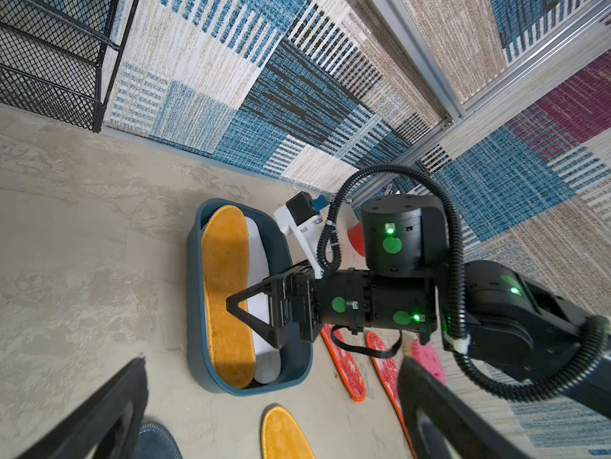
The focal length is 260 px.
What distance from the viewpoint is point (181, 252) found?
0.36 m

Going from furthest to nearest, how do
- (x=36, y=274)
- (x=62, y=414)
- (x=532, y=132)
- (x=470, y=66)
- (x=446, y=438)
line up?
1. (x=532, y=132)
2. (x=470, y=66)
3. (x=36, y=274)
4. (x=62, y=414)
5. (x=446, y=438)

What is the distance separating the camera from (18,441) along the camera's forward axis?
0.18 m

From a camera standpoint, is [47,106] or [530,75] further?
[530,75]

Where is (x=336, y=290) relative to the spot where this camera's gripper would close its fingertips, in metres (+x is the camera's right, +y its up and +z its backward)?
(0.042, -0.011, -0.182)

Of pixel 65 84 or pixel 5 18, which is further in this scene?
pixel 65 84

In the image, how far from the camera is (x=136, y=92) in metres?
0.37

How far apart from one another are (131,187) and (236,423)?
0.33 m

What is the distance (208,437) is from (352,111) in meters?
0.62

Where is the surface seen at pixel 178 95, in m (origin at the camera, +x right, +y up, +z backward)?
(-0.214, 0.211, -0.402)

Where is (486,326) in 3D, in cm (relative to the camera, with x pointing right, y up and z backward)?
(14.0, -7.1, -22.2)

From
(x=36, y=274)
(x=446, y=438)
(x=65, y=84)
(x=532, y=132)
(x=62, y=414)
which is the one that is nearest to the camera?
(x=446, y=438)

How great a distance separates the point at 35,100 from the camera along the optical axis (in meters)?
0.29

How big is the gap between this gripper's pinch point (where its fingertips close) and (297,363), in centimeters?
30.1

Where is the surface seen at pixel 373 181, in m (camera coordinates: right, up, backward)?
(0.218, 0.150, -0.880)

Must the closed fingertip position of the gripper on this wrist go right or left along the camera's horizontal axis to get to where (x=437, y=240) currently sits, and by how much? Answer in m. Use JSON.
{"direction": "right", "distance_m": 0.120}

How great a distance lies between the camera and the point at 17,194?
0.25 meters

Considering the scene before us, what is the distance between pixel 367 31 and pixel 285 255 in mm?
397

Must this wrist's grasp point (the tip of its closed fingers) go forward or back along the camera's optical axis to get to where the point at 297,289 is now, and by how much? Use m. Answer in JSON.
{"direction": "forward", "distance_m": 0.173}

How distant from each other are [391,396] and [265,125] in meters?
0.56

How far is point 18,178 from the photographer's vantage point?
253 mm

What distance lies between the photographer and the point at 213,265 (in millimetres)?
355

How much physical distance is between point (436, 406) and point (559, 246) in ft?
2.49

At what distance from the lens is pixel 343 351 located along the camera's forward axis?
1.603 feet

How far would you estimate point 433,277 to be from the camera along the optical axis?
0.780 feet

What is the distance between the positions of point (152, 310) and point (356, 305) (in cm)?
23.7
